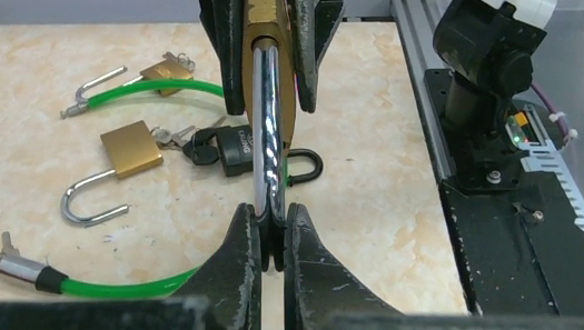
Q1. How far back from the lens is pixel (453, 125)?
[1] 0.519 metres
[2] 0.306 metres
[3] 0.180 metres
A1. 1

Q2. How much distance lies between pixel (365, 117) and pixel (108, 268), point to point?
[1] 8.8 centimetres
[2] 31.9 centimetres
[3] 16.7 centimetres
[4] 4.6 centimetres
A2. 2

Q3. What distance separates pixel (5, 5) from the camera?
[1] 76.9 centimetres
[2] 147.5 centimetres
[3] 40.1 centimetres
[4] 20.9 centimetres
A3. 1

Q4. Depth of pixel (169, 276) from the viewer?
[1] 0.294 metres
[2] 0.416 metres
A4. 2

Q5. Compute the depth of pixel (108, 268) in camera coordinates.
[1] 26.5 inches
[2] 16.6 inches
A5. 2

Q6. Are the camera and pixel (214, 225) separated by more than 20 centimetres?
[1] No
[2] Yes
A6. 2

